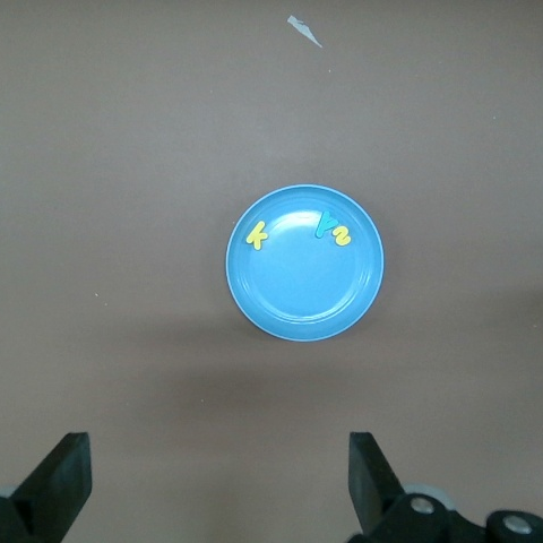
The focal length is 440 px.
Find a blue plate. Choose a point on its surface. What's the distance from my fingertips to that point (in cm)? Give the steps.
Where the fingertips would meet: pixel (221, 442), depth ≈ 16.4 cm
Blue plate: pixel (304, 257), depth ≈ 56.2 cm
Forward = object depth - fingertip depth = 56.2 - 16.4 = 39.8 cm
Right of the fingertips ≈ 8.2 cm
Down from the fingertips ≈ -8.7 cm
Total distance = sqrt(forward^2 + right^2 + down^2) = sqrt(39.8^2 + 8.2^2 + (-8.7)^2) = 41.6 cm
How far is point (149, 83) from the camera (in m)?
0.548
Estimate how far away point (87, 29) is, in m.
0.542
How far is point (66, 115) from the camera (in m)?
0.554
